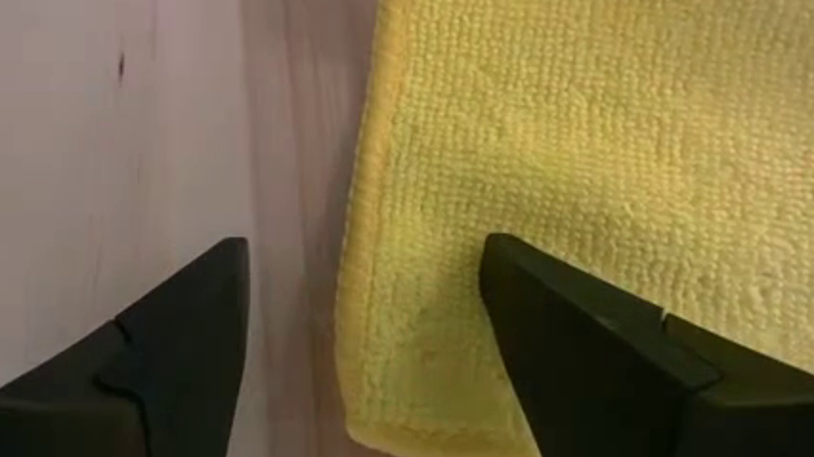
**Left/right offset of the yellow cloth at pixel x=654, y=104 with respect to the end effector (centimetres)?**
Right 4 cm.

